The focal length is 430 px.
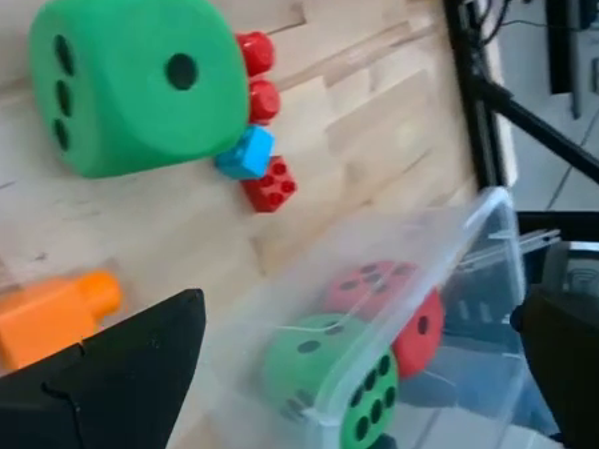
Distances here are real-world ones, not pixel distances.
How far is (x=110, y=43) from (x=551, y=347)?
0.19 m

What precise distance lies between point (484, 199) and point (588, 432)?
0.830 feet

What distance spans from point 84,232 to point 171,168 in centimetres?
6.7

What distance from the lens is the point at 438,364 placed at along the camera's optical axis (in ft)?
1.38

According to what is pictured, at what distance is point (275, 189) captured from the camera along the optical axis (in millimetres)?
326

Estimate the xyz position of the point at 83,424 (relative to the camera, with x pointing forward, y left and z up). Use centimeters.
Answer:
(6.3, 3.1, -2.9)

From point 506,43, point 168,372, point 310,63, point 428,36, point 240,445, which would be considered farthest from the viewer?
point 506,43

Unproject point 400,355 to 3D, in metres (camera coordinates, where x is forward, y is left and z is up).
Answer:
(0.348, -0.083, -0.107)

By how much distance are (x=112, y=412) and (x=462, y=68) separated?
618 mm

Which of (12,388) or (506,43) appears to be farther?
(506,43)

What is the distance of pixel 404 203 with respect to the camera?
19.54 inches

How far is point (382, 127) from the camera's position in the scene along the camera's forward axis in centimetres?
46.0

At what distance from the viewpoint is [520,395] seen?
36.3 centimetres

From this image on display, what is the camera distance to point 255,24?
332mm

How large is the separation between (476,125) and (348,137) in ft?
0.95

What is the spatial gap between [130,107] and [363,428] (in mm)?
261

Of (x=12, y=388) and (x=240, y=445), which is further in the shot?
(x=240, y=445)

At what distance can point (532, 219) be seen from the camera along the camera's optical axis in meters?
0.62

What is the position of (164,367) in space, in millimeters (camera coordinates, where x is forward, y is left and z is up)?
(86, 26, -28)

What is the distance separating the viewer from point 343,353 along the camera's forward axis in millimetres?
195

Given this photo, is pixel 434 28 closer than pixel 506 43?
Yes

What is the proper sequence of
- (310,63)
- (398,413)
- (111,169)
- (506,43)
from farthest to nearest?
1. (506,43)
2. (398,413)
3. (310,63)
4. (111,169)

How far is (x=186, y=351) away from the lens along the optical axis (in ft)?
0.31
